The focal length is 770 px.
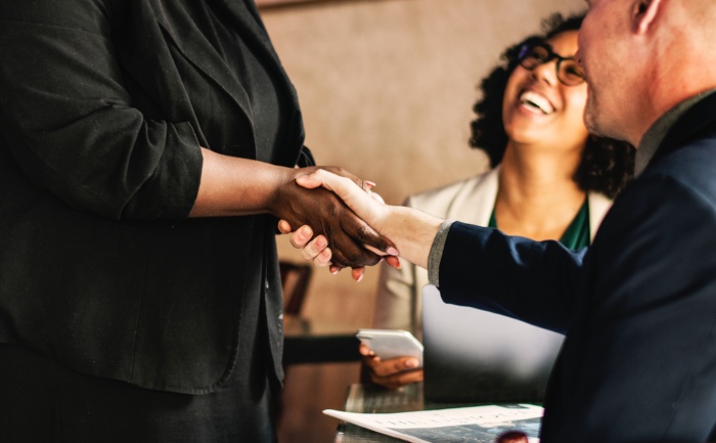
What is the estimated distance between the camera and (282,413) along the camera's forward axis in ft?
8.69

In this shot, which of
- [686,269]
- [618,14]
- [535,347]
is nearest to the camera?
[686,269]

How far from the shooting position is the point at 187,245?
3.75 feet

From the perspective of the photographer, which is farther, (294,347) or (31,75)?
(294,347)

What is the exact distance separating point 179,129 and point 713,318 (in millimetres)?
750

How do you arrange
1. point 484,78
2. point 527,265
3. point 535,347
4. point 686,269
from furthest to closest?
point 484,78 > point 535,347 > point 527,265 > point 686,269

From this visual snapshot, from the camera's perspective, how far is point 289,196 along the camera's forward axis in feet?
4.17

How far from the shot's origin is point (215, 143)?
1.19 m

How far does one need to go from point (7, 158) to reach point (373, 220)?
618 millimetres

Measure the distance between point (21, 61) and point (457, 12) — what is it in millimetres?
1366

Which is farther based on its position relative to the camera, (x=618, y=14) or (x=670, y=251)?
(x=618, y=14)

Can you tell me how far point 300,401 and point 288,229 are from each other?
1.41m

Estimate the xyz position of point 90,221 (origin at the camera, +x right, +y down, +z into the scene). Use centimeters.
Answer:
(-38, 0, 110)

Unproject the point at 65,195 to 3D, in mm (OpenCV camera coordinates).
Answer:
(-404, -35, 1066)

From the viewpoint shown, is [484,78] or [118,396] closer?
[118,396]

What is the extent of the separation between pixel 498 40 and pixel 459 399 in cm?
108

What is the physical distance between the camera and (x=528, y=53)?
2.02m

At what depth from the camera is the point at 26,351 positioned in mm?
1109

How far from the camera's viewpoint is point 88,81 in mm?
1044

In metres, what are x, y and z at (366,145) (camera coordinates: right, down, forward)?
(0.03, -0.22, 2.22)

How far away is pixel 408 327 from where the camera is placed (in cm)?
206

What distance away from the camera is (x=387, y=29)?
2182 millimetres

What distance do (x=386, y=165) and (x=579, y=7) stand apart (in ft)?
2.17
